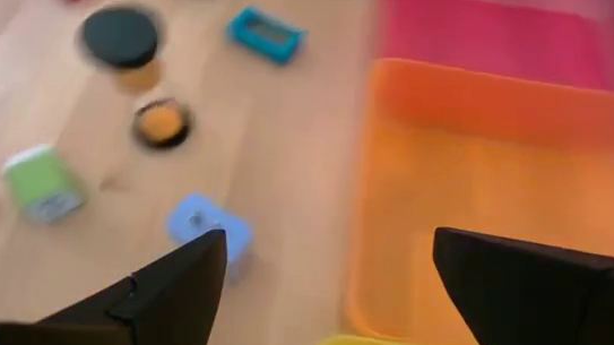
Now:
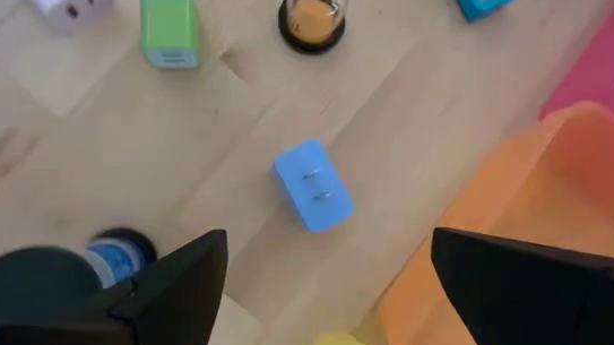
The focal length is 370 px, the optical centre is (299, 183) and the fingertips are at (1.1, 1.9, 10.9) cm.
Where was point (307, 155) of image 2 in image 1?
[191, 206]
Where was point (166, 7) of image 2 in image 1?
[30, 166]
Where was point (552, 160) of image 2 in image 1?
[392, 116]
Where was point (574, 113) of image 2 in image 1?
[380, 71]
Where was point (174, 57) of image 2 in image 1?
[53, 202]
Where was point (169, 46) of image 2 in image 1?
[42, 194]
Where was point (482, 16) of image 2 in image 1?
[289, 56]
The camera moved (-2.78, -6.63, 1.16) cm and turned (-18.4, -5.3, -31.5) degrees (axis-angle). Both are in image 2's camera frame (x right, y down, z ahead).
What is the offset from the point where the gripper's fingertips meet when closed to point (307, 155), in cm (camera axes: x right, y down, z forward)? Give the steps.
Same point in image 1: (191, 206)
Lens distortion: small
Corrected for the turn = (191, 206) rotated by (18.4, 5.3, 31.5) degrees = (258, 38)
Parallax in y = 38 − 155 = -117 px
Pixels from centre = 38 − 183 = -145 px
Depth = (focal length × move down − pixels from centre × move ahead) ÷ parallax = (370 × (-6.63) − (-145) × 1.16) ÷ (-117) = (-2453.1 − (-168.2)) ÷ (-117) = -2284.9 ÷ (-117) = 19.5 cm
Right of the camera = (x − centre x) × depth ÷ focal length = (307 − 299) × 19.5 ÷ 370 = 0.4 cm
Down from the camera = (y − centre y) × depth ÷ focal length = (155 − 183) × 19.5 ÷ 370 = -1.5 cm
Offset = (right, down, depth) − fingertips = (0.4, -1.5, 19.5) − (1.1, 1.9, 10.9) = (-0.7, -3.4, 8.6) cm
Between the fingers? no
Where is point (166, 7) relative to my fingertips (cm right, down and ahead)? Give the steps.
Same point in image 1: (30, 166)
Lens distortion: small
Corrected for the turn = (30, 166) rotated by (18.4, 5.3, 31.5) degrees = (131, -93)
Parallax in y = -93 − 7 = -100 px
Pixels from centre = -93 − 183 = -276 px
Depth = (focal length × move down − pixels from centre × move ahead) ÷ parallax = (370 × (-6.63) − (-276) × 1.16) ÷ (-100) = (-2453.1 − (-320.16)) ÷ (-100) = -2132.94 ÷ (-100) = 21.3 cm
Right of the camera ≈ -7.7 cm
Down from the camera ≈ -10.3 cm
Offset = (right, down, depth) − fingertips = (-7.7, -10.3, 21.3) − (1.1, 1.9, 10.9) = (-8.8, -12.2, 10.4) cm
Between the fingers? no
